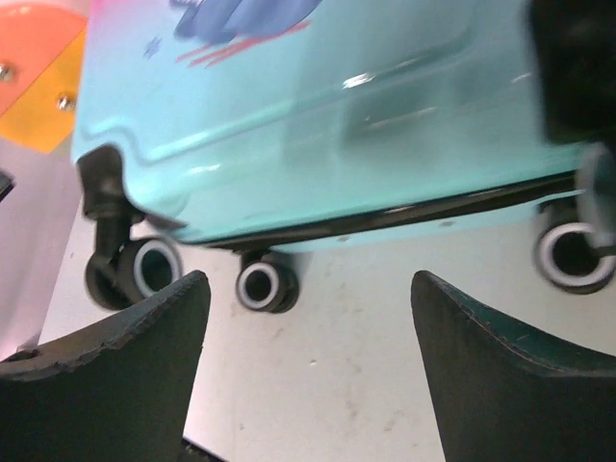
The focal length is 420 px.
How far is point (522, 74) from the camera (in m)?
0.170
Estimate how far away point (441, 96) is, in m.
0.185
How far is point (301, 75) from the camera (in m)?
0.214
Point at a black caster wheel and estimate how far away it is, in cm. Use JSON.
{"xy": [266, 281], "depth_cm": 43.6}
